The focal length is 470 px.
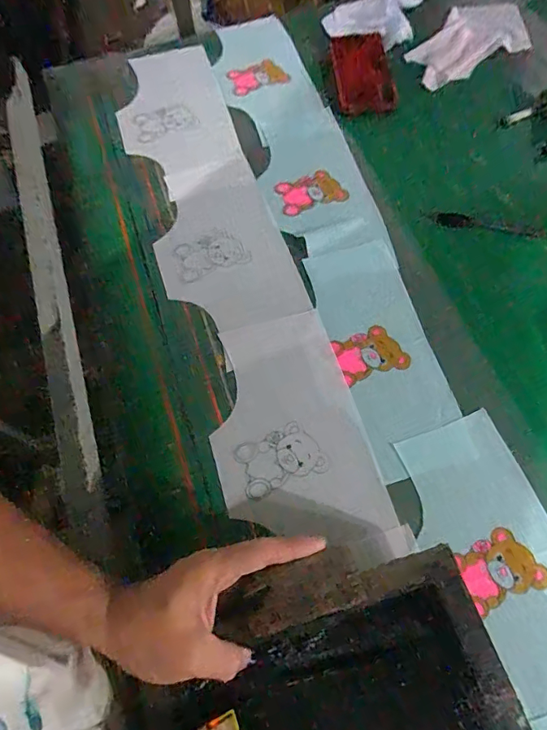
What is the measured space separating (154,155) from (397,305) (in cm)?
42.1

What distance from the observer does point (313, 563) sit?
0.346m

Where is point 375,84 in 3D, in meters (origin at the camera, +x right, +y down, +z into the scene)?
(0.154, -0.411, 0.738)

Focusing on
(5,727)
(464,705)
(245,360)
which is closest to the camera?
(5,727)

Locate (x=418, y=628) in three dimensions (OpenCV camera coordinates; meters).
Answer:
(0.117, 0.211, 0.355)

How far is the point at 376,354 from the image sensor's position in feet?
1.700

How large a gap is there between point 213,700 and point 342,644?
11.2 centimetres

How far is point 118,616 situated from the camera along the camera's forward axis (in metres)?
0.331

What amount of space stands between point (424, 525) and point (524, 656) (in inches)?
5.28

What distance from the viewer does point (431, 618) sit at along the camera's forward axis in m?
0.354

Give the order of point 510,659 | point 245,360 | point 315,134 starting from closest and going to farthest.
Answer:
point 510,659, point 245,360, point 315,134

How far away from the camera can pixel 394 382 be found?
502 mm

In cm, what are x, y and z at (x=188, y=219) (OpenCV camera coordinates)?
(-11.0, -18.8, 65.2)

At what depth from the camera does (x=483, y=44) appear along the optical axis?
30.19 inches

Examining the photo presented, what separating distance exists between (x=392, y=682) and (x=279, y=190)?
57.1 cm

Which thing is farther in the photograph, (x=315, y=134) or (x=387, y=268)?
(x=315, y=134)

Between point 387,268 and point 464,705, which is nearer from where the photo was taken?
point 464,705

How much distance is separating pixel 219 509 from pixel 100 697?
0.175 meters

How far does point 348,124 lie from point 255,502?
0.551 metres

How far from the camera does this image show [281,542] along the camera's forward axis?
34.9 cm

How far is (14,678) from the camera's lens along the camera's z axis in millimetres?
280

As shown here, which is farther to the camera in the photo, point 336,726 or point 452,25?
point 452,25

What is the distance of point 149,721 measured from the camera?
0.344 metres
